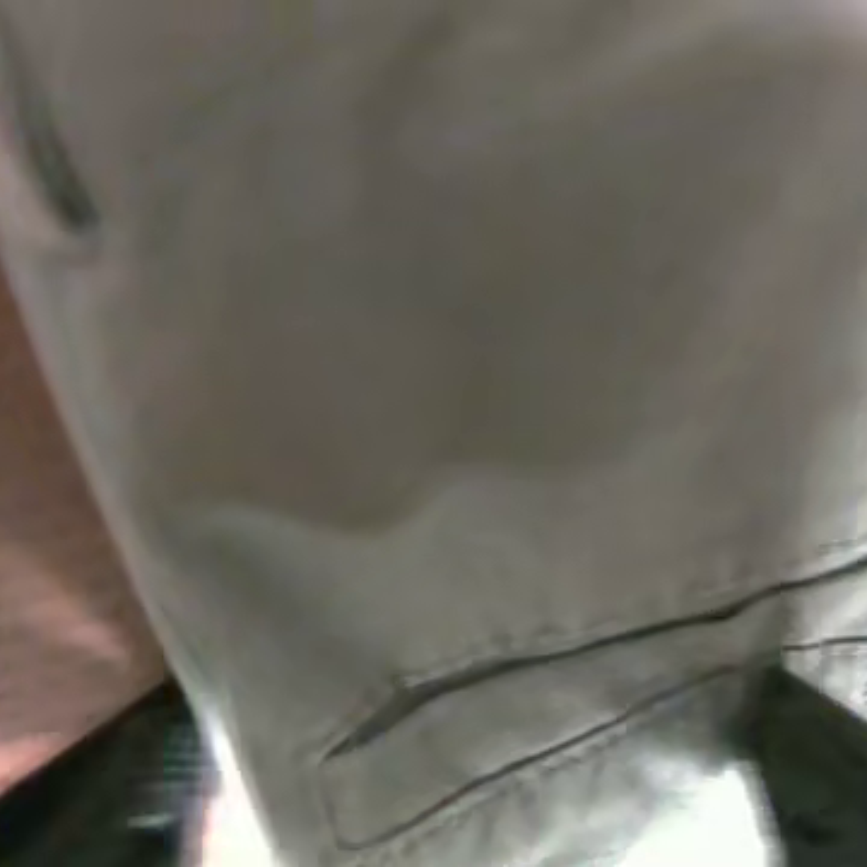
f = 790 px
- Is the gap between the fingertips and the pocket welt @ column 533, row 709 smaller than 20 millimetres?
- Yes
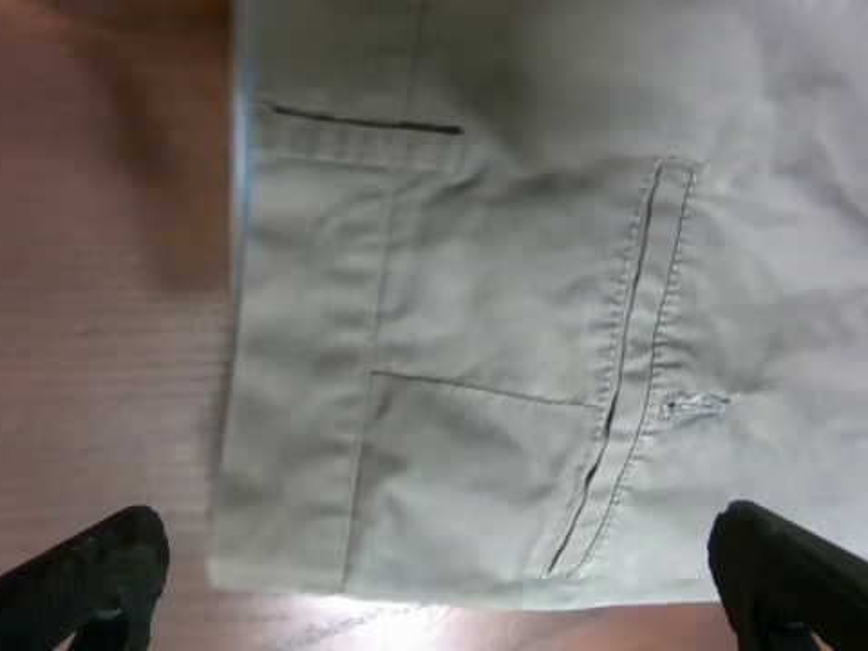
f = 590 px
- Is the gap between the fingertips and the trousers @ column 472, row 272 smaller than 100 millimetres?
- Yes
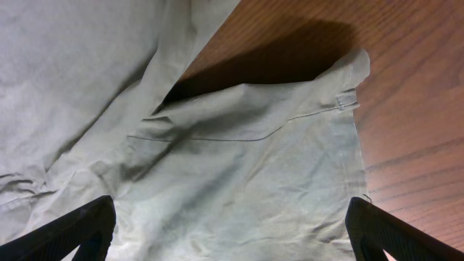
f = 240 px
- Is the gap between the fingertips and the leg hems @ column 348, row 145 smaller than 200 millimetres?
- Yes
